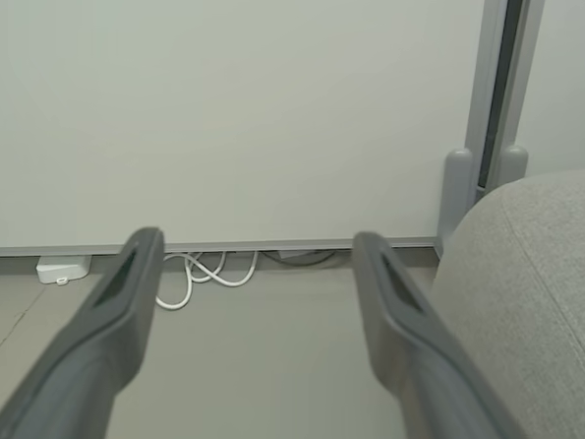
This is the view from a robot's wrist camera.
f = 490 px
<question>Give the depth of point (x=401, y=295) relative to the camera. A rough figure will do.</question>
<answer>About 87 mm.</answer>
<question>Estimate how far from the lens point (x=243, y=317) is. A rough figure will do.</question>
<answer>About 805 mm.</answer>
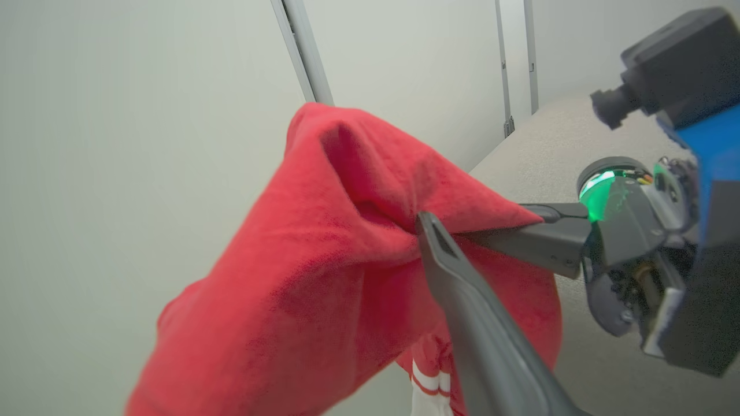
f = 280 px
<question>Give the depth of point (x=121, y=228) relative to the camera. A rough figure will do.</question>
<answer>About 435 mm.</answer>
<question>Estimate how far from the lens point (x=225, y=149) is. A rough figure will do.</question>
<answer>About 535 mm.</answer>
